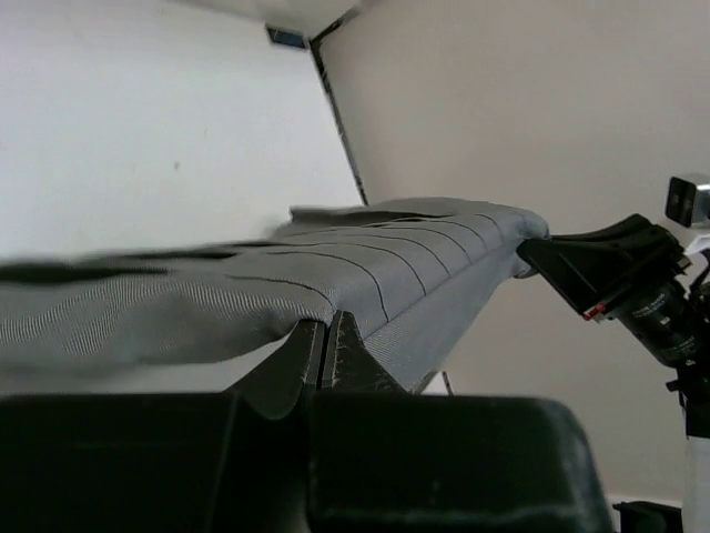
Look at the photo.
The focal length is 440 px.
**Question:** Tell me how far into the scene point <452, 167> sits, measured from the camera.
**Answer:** That's 82.4 centimetres.

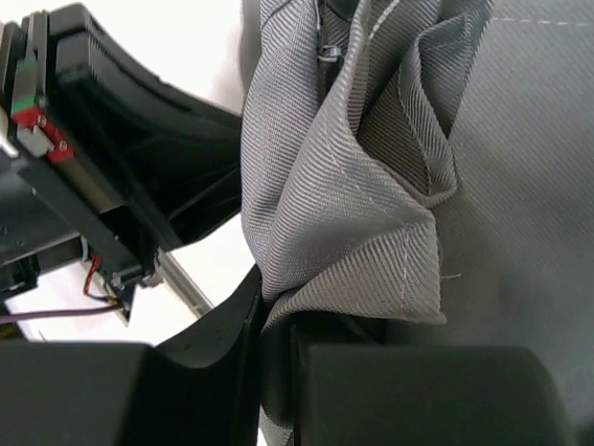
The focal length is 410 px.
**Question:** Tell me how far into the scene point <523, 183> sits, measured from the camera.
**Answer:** That's 15.6 centimetres.

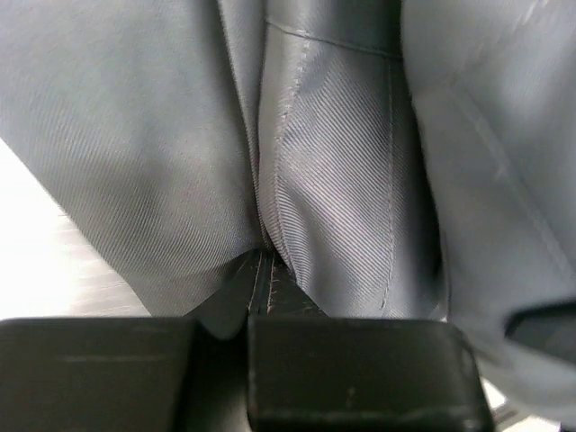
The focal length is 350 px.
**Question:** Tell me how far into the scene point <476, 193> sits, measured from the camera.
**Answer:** That's 10.2 centimetres.

